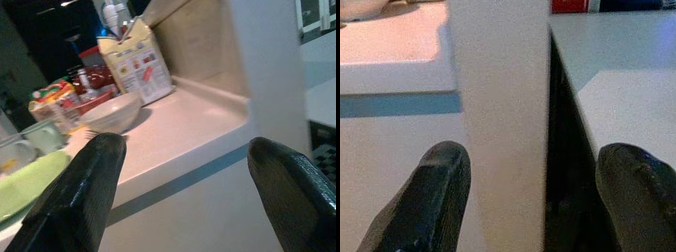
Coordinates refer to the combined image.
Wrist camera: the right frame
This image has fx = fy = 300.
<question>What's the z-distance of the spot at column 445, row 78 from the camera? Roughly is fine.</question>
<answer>11 inches.</answer>
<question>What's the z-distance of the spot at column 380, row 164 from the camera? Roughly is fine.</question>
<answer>15 inches.</answer>
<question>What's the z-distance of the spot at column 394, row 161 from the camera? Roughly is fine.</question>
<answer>15 inches.</answer>
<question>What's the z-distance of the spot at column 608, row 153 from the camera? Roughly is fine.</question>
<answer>4 inches.</answer>
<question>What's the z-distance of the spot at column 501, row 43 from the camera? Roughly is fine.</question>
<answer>11 inches.</answer>
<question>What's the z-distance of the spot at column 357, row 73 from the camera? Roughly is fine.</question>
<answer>11 inches.</answer>
